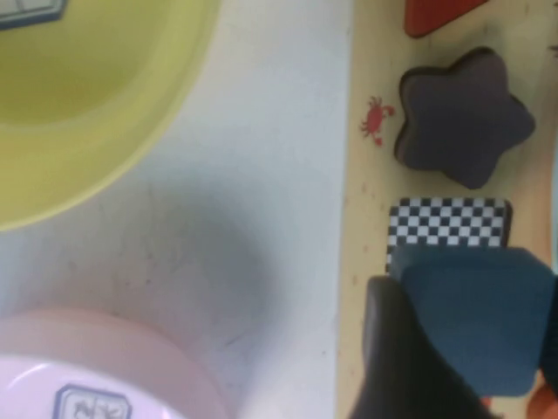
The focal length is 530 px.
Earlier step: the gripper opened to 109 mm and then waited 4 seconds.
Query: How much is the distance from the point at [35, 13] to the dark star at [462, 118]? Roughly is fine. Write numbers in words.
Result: One hundred seventeen millimetres
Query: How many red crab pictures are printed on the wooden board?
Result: There is one red crab picture.
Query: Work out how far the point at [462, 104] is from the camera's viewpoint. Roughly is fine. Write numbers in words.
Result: One hundred forty millimetres
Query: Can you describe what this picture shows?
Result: A gripper is at a dark blue block over a wooden board with a dark star-shaped piece and a checkered patch, with a yellow and a pink round container on the pale surface beside it.
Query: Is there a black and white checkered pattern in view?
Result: Yes, there is.
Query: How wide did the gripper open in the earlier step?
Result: The gripper opened to 109 mm.
